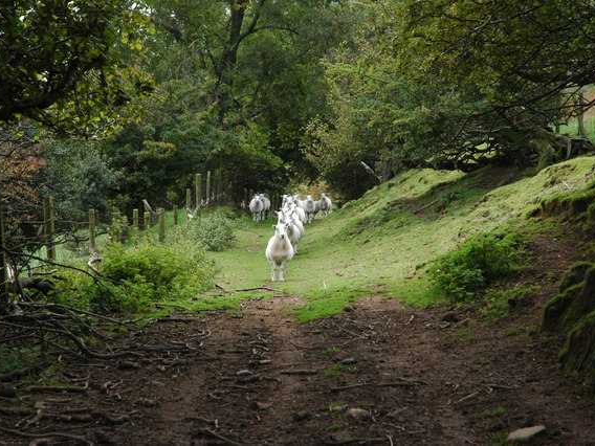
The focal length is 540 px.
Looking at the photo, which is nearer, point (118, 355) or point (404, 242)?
point (118, 355)

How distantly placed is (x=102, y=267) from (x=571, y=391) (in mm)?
8423

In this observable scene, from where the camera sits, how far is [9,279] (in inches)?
314

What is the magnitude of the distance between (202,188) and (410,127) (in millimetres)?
16365

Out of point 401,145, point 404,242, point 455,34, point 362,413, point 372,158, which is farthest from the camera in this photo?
point 372,158

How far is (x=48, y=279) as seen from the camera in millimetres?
8529

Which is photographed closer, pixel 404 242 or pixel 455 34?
pixel 455 34

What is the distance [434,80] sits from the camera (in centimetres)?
1229

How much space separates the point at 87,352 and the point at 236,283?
29.5ft

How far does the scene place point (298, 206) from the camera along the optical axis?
3164 cm

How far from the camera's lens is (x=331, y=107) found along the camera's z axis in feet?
118

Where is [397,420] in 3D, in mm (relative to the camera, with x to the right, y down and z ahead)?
(902, 1780, 4887)

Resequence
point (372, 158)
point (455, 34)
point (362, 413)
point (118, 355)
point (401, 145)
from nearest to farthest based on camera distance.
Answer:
point (362, 413) → point (118, 355) → point (455, 34) → point (401, 145) → point (372, 158)

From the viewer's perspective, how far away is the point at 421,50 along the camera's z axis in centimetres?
899

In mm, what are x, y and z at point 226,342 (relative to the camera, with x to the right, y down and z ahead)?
(-1023, 1737, 7898)

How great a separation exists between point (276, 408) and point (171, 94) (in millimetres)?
28592

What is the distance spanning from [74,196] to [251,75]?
17.9 m

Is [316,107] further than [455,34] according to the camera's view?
Yes

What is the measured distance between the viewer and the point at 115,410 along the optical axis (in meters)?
5.20

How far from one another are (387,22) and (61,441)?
9.45 meters

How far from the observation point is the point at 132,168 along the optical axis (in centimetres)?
3173

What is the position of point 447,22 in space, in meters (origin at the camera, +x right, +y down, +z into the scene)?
(2.34, -3.13, 8.44)

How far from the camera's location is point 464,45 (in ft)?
25.9
